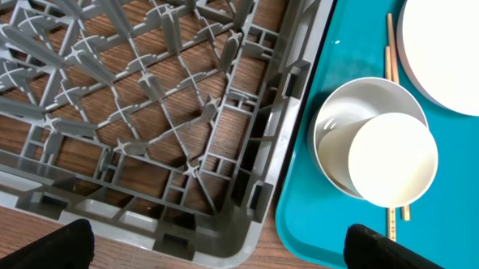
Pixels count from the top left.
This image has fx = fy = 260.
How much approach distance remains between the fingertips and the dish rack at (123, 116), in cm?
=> About 18 cm.
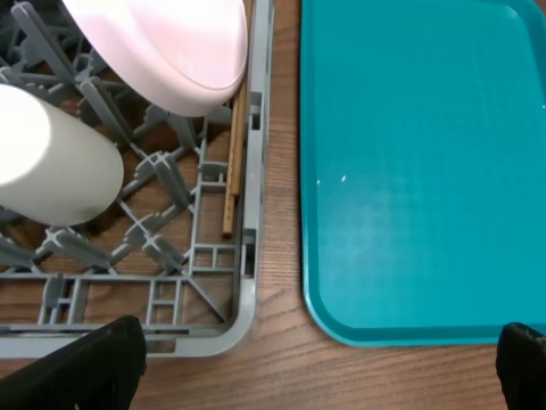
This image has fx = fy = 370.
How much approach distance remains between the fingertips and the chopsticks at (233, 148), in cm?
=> About 23 cm.
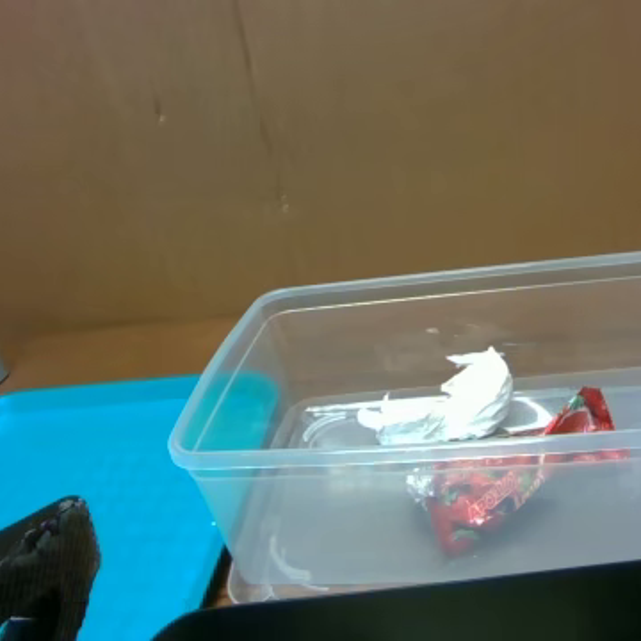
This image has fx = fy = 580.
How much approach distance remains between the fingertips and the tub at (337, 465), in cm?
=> About 13 cm.
